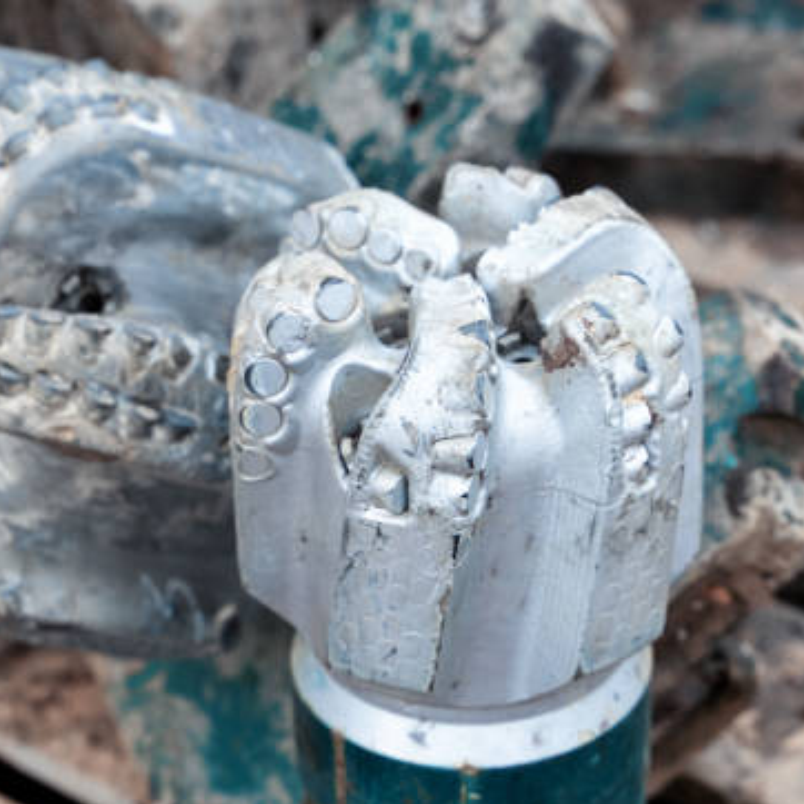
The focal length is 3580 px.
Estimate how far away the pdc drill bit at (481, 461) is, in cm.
124.1
